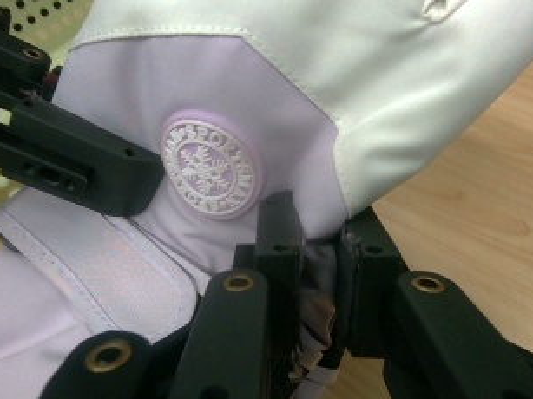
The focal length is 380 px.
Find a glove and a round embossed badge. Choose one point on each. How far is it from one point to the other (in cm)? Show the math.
Glove: pixel (302, 98), depth ≈ 7.6 cm
Round embossed badge: pixel (210, 158), depth ≈ 8.5 cm
Gap across the image ≈ 2.3 cm
Depth gap = 8.5 − 7.6 = 0.9 cm
Straight-line distance = √(gap across the image² + depth gap²) = √(2.3² + 0.9²) = 2.5 cm
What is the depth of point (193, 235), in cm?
9.5
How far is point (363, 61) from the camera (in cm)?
7.1
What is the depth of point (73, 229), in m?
0.10
